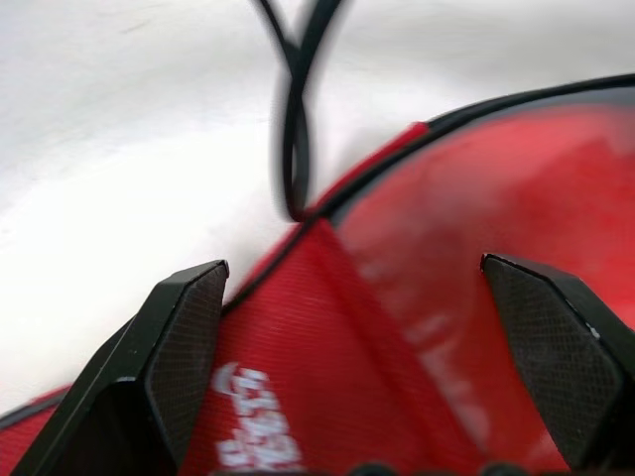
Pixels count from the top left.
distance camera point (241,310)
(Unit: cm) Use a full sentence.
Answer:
Point (241,310) is at a depth of 10.0 cm.
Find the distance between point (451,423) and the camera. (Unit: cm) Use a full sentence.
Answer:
From the lens, point (451,423) is about 8.4 cm away.
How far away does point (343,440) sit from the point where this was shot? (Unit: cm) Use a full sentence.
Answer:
Point (343,440) has a depth from the camera of 8.5 cm.
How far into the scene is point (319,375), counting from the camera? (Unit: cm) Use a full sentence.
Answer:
Point (319,375) lies at roughly 9.3 cm from the camera.
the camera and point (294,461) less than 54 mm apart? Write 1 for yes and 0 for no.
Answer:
0
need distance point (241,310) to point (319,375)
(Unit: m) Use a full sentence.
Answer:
The real-world distance between point (241,310) and point (319,375) is approximately 0.025 m.
